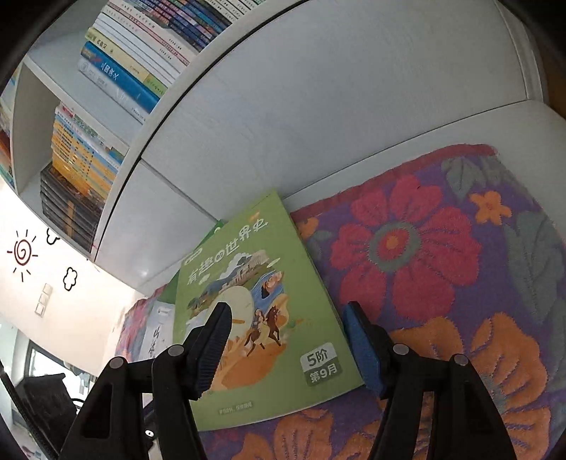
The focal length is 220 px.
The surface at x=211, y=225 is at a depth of 31.7 cm.
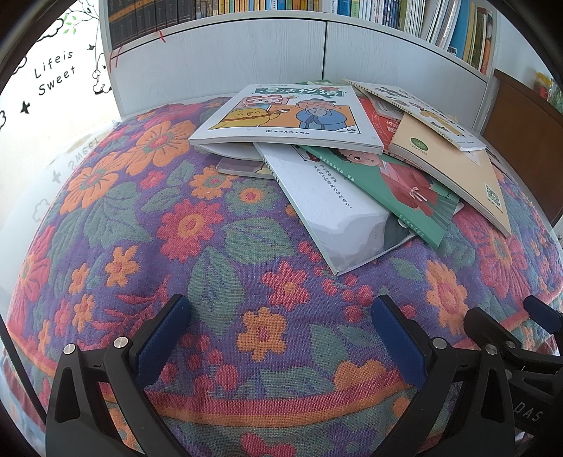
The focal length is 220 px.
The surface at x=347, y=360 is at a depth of 8.4 cm.
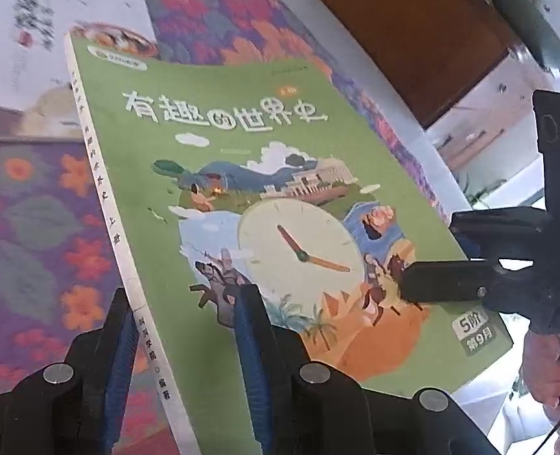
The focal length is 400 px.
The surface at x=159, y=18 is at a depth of 36.2 cm.
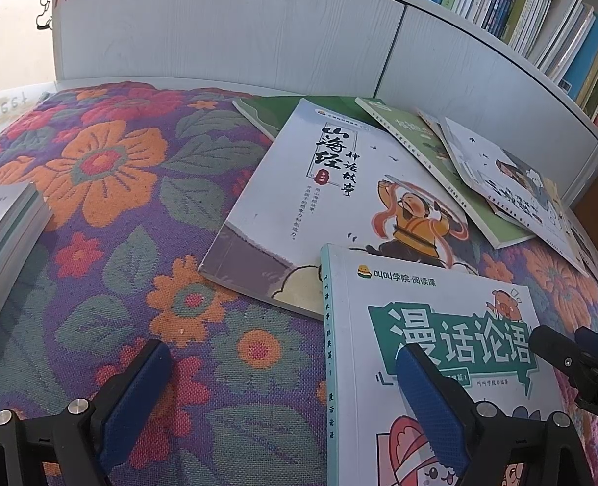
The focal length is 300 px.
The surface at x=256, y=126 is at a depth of 24.1 cm.
